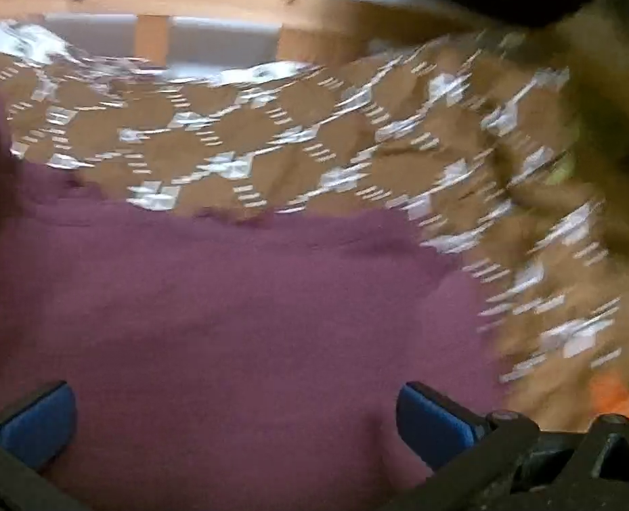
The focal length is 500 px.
1. Point to the brown bedspread. Write "NOT_FOUND" for anything that's not in the picture.
x=231, y=120
